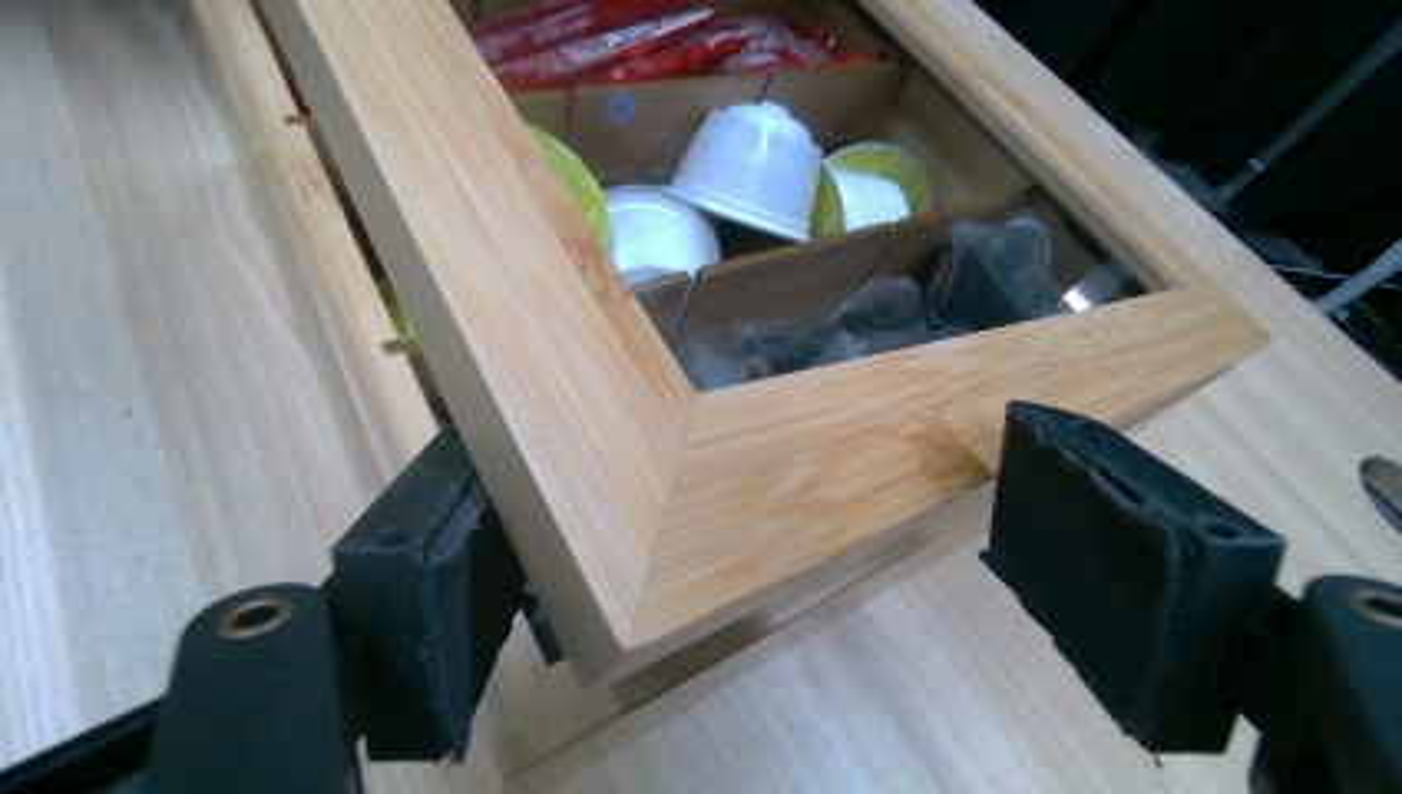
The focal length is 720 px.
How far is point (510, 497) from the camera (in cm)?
7.8
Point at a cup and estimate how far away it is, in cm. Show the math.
Location: (745, 173)
Edge pixels: (692, 142), (814, 183)
Span in the image = √((814 − 692)² + (183 − 142)²) = 129 px
True span ≈ 3.9 cm
Depth = focal length × true span / span in the image = 720 × 3.9 / 129 = 21.8 cm
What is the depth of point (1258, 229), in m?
1.791
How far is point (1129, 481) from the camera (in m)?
0.075
